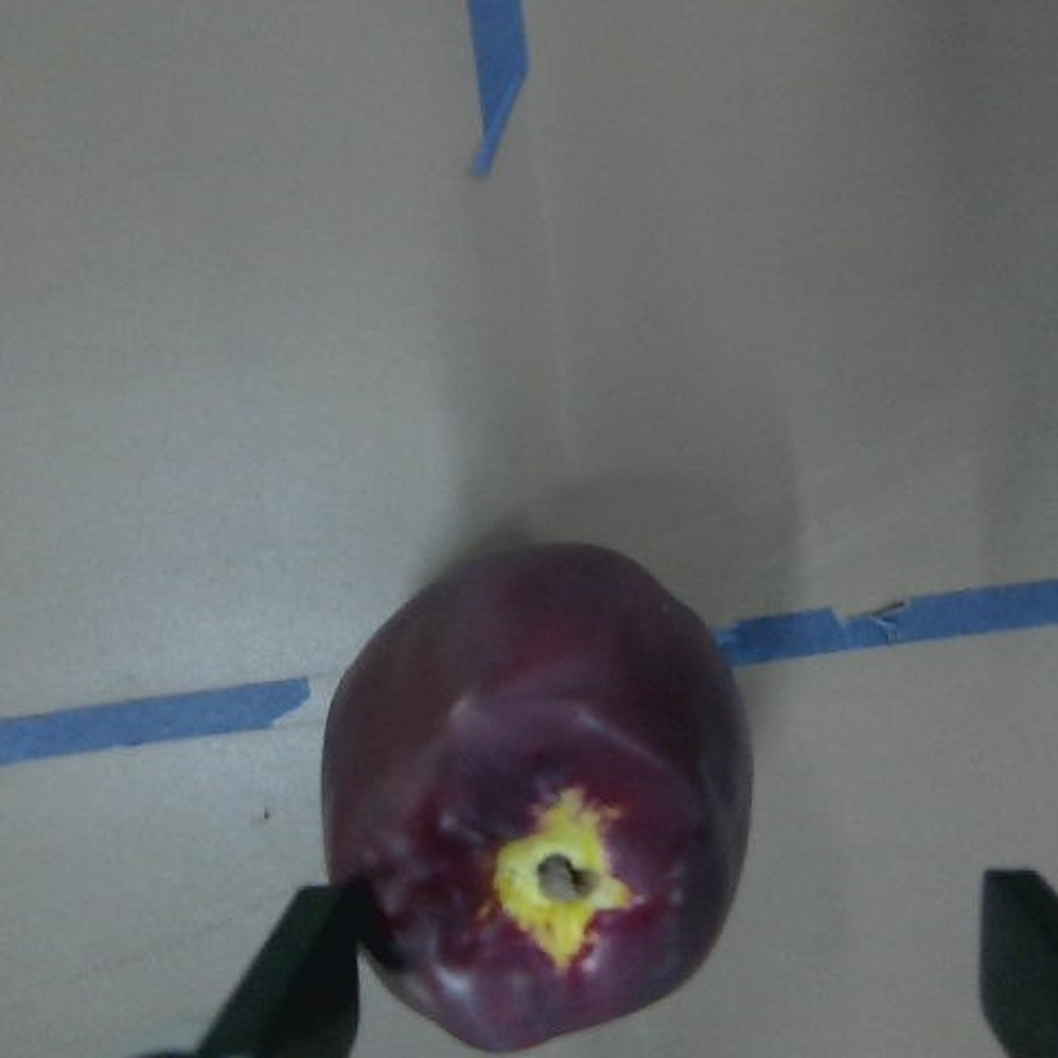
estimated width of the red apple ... 6.8 cm
